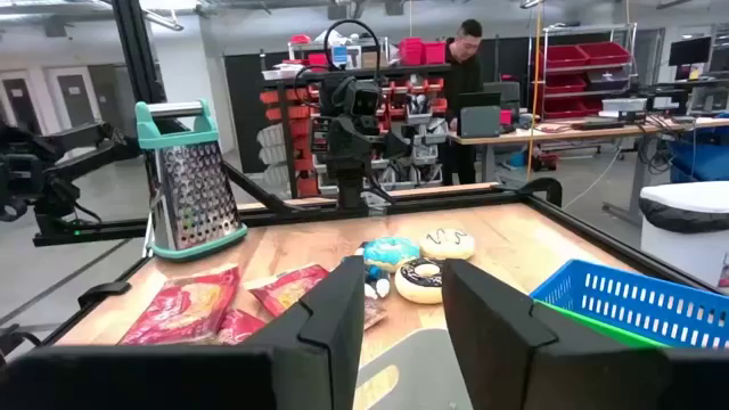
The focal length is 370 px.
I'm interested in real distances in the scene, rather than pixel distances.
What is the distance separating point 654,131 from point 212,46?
4.800m

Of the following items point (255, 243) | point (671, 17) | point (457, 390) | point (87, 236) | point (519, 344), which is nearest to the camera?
point (519, 344)

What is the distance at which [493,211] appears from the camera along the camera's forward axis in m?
0.747

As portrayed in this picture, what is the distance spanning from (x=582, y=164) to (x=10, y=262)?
5447mm

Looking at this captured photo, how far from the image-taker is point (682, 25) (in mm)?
4373

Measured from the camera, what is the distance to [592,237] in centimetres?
56.4

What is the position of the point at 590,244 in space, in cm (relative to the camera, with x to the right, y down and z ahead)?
(34.5, 5.6, 56.0)

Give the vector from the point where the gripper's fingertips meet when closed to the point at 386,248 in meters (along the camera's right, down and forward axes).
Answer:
(0.020, 0.042, 0.428)

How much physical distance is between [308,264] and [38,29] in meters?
5.648

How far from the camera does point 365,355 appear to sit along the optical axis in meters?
0.363

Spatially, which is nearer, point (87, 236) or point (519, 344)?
point (519, 344)

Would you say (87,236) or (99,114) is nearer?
(87,236)

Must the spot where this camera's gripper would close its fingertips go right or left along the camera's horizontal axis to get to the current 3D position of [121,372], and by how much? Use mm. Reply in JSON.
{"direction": "left", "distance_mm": 34}

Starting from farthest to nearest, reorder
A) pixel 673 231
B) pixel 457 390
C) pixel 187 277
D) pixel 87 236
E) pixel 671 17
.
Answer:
pixel 671 17
pixel 673 231
pixel 87 236
pixel 187 277
pixel 457 390

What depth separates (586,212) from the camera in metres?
2.968

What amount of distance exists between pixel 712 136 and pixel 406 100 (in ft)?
7.215

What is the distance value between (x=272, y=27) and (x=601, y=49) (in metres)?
4.113

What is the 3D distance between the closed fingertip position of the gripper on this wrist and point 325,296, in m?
0.038

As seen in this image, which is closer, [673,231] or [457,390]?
[457,390]

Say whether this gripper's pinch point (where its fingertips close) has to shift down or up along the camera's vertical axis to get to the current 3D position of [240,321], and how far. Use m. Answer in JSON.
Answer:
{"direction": "down", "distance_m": 0.106}

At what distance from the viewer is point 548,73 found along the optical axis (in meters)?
4.492

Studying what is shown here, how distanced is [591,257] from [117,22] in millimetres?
854

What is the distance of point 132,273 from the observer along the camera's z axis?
0.578 m

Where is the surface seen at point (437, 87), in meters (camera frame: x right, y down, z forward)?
(0.456, -0.763, 2.324)

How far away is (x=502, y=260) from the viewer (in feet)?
1.758

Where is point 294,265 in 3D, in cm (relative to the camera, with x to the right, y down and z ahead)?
(-11.1, 9.0, 56.9)

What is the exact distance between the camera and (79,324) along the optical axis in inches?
17.63
